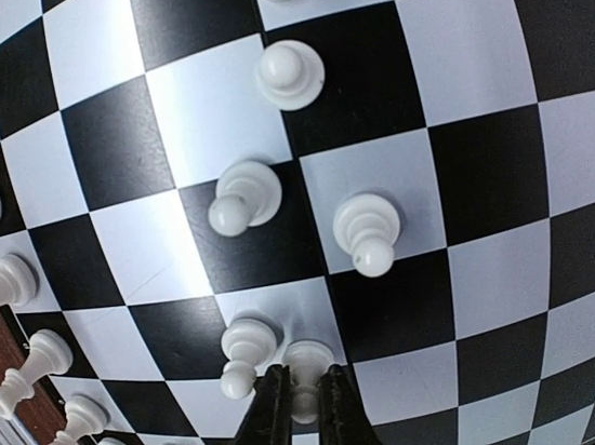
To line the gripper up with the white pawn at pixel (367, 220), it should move 14 millimetres to the right and 46 millimetres up.
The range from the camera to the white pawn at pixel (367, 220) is 82 millimetres.
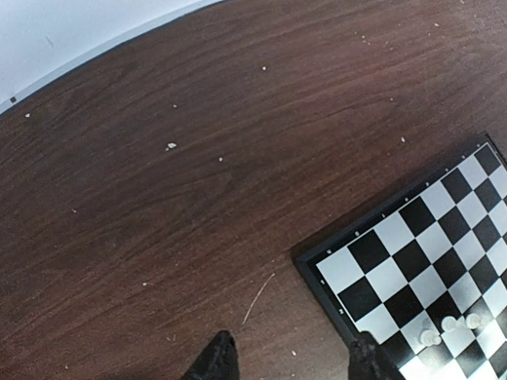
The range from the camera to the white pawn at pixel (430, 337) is 268 millimetres.
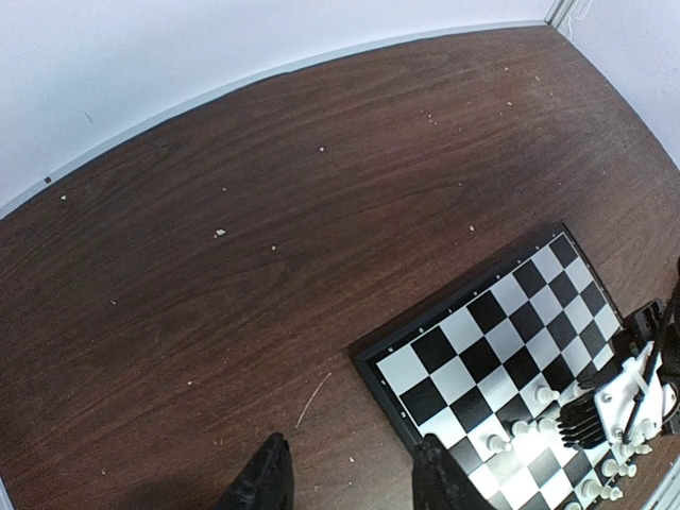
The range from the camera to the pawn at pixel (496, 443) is 268 millimetres.
